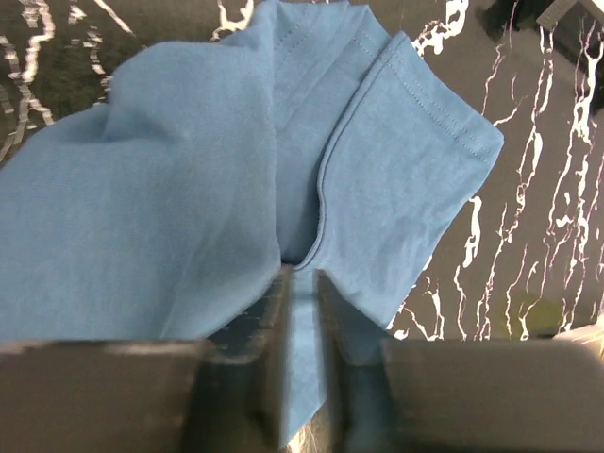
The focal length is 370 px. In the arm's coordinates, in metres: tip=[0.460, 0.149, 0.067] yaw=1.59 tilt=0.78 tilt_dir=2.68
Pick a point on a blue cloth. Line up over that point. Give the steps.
Blue cloth: at (300, 141)
Going straight down, the gripper lands at: (259, 248)
Error right in the image ≈ 0.022 m
Error up in the image ≈ 0.057 m
Image right, in the arm's axes = (cos(yaw), sin(yaw)) = (cos(1.59), sin(1.59)) = (-0.019, 1.000)
Image up, in the arm's axes = (-sin(yaw), cos(yaw)) = (-1.000, -0.019)
Move = error right × image right + error up × image up = 0.022 × (-0.019, 1.000) + 0.057 × (-1.000, -0.019) = (-0.057, 0.021) m
Target = tip + move = (0.460, 0.149) + (-0.057, 0.021) = (0.403, 0.170) m
Distance to move = √((-0.057)² + 0.021²) = 0.061 m
Already lined up (within 0.02 m)? 0.061 ≥ 0.02, so no
